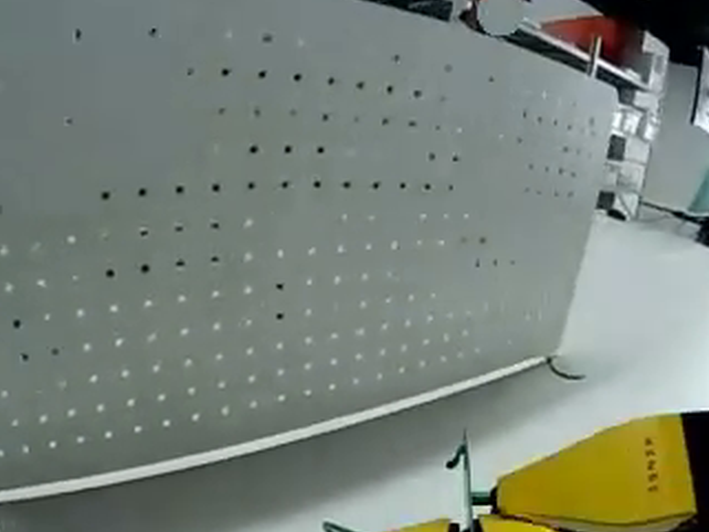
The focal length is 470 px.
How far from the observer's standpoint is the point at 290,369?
0.387 metres

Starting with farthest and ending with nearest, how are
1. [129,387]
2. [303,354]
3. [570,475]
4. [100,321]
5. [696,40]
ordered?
1. [696,40]
2. [303,354]
3. [129,387]
4. [100,321]
5. [570,475]

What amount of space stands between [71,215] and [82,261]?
32 mm

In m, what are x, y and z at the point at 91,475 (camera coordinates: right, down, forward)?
(-0.230, 0.163, 0.318)

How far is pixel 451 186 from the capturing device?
1.332ft

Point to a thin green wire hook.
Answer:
(467, 480)

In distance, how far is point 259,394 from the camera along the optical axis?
37.9 cm

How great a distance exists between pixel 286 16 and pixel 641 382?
0.592 m

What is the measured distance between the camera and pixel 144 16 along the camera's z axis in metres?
0.244

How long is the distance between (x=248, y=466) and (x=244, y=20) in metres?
0.344

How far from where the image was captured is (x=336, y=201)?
0.358m

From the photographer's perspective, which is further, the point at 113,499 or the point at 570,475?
the point at 113,499

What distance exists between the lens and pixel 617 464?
88 mm

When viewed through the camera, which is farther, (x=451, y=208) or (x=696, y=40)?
(x=696, y=40)

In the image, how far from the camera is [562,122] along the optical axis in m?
0.446

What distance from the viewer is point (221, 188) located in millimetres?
312

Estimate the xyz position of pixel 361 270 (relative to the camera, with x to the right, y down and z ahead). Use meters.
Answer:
(0.005, 0.004, 0.389)

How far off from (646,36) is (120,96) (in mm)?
5003
